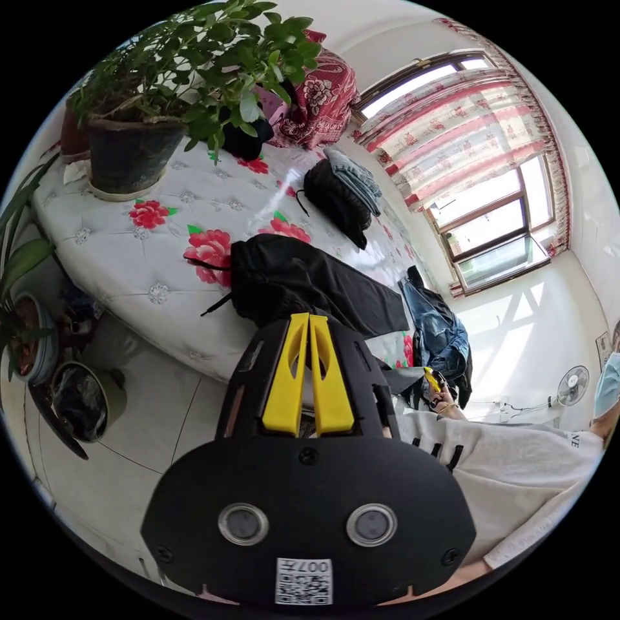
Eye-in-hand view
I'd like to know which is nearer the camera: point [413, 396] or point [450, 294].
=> point [413, 396]
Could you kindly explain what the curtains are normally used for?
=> They are normally used to block light and give privacy at a window.
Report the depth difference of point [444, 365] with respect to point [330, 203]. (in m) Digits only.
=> 0.284
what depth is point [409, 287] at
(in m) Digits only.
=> 1.218
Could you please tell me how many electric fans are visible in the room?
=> One fan.
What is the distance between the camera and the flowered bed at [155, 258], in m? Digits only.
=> 0.238
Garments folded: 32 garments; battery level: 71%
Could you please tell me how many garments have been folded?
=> 32 garments.
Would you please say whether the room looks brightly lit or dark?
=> Brightly lit.
